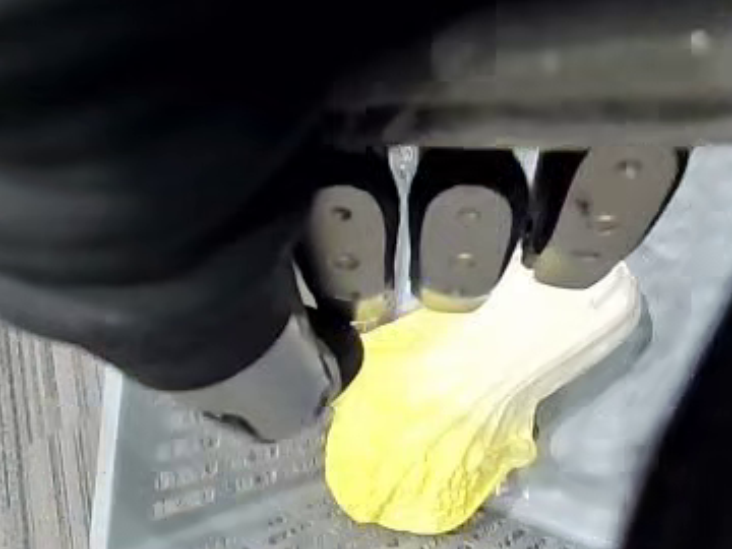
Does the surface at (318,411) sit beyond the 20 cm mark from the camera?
No
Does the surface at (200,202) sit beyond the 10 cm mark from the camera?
No
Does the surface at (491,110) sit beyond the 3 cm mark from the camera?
Yes
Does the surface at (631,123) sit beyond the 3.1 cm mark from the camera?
Yes
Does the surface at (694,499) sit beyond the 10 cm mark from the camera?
No
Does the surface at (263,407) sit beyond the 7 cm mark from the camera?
Yes
